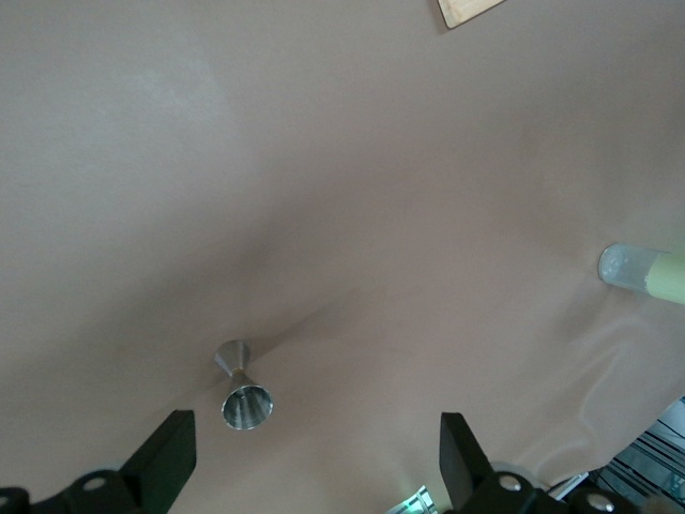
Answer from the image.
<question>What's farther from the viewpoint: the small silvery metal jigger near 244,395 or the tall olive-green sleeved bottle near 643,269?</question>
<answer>tall olive-green sleeved bottle</answer>
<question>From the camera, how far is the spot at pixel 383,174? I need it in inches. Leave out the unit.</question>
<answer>20.2</answer>
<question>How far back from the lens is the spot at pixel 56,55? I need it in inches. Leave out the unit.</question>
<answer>14.4</answer>
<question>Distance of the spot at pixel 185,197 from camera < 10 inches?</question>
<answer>no</answer>
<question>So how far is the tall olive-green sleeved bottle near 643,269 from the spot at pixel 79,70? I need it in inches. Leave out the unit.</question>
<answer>30.5</answer>
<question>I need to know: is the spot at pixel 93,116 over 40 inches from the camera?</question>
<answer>no</answer>
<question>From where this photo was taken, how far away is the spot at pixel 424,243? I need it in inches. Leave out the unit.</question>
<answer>22.0</answer>
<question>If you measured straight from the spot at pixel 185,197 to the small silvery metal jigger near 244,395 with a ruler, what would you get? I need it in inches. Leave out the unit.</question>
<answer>8.3</answer>
